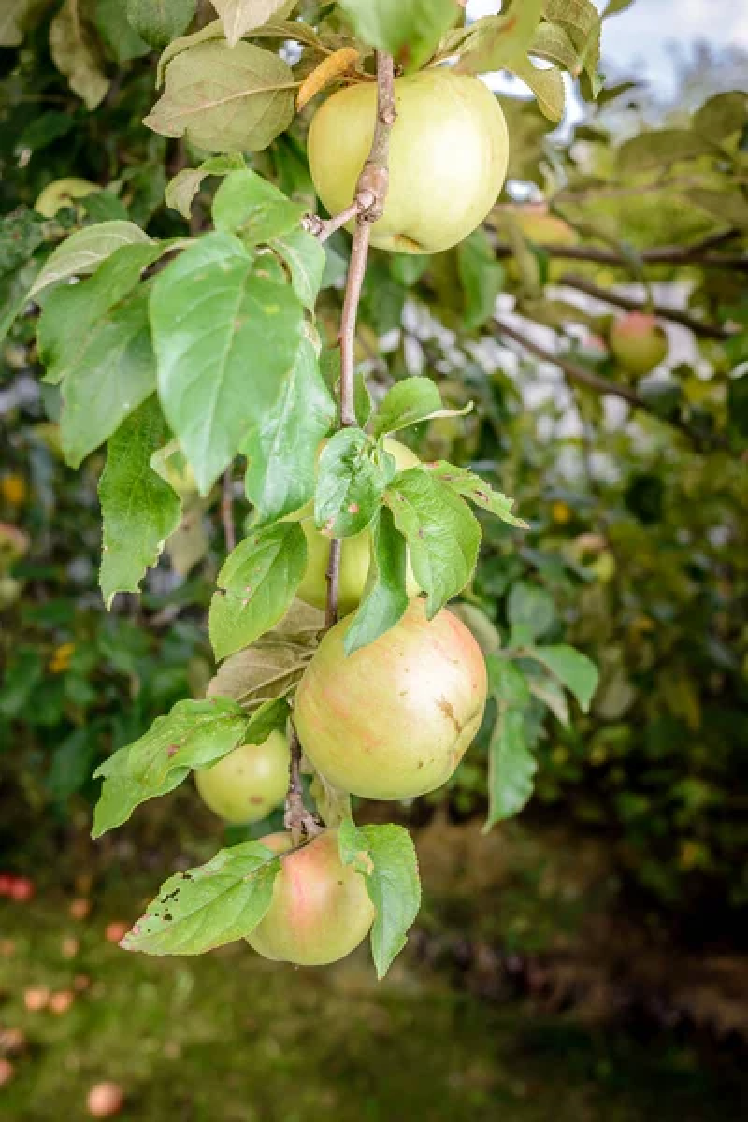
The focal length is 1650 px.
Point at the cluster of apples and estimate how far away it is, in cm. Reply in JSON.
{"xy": [414, 661], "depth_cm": 63.3}
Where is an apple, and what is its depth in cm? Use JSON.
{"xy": [393, 705], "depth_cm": 63.0}
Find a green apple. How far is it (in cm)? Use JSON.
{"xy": [417, 158], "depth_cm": 62.3}
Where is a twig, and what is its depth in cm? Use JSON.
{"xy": [358, 270], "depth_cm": 59.3}
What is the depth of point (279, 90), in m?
0.687
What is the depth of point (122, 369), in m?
0.544
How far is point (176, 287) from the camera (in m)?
0.519
